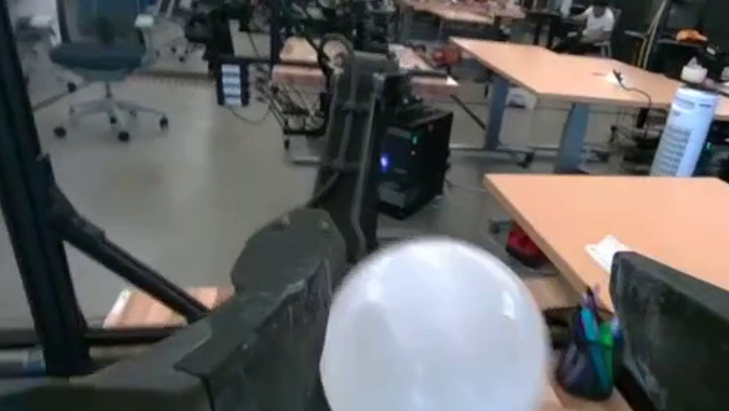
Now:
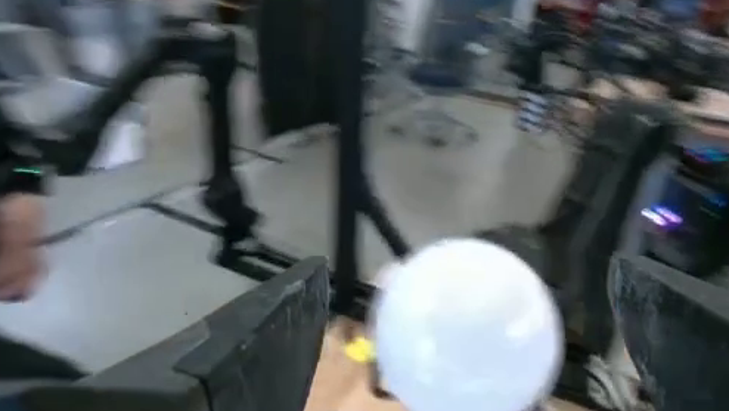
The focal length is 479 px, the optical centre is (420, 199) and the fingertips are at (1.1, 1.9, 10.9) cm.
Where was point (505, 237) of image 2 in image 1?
[294, 226]
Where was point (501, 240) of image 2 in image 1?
[294, 232]
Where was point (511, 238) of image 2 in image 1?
[304, 226]
